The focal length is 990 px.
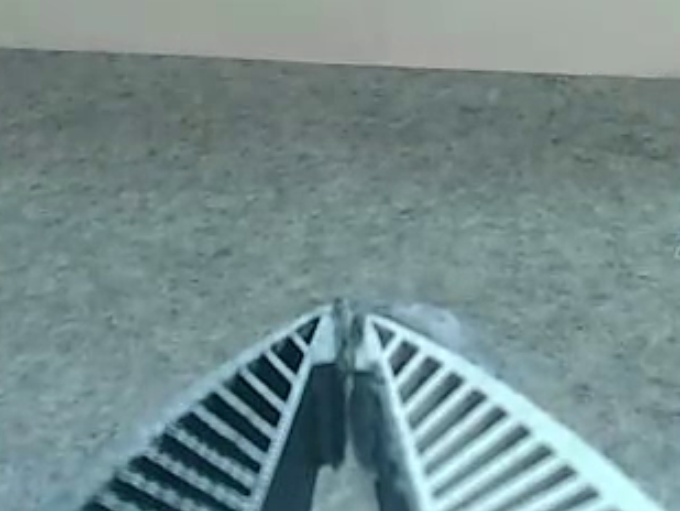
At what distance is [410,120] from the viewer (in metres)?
0.434

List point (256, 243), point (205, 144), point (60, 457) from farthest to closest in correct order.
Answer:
point (205, 144)
point (256, 243)
point (60, 457)

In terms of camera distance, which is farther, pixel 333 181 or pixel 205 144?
pixel 205 144

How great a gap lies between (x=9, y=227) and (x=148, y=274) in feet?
0.221

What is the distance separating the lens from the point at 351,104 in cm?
44.9

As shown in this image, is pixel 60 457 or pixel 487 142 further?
pixel 487 142

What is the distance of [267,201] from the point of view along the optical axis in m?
0.389

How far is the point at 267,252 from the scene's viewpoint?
14.30 inches

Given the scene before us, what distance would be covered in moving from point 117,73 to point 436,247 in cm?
21.3

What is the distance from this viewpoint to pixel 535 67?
0.465 m

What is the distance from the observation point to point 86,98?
18.56 inches

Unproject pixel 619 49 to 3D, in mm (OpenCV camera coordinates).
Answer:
(130, -95, 450)

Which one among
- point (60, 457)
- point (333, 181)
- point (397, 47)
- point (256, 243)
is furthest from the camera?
point (397, 47)

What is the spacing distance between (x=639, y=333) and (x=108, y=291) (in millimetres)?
180

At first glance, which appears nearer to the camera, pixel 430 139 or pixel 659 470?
pixel 659 470

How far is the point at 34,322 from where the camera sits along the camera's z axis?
1.120 feet

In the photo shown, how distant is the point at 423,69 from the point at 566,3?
75mm

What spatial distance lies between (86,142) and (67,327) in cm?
12.4

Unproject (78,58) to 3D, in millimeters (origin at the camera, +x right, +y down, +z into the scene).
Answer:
(-133, -101, 508)

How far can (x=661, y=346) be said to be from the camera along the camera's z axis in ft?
1.015

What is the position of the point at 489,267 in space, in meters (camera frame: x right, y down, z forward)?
(0.052, 0.004, 0.347)

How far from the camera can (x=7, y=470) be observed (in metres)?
0.290

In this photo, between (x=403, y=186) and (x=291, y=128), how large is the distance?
7.0cm
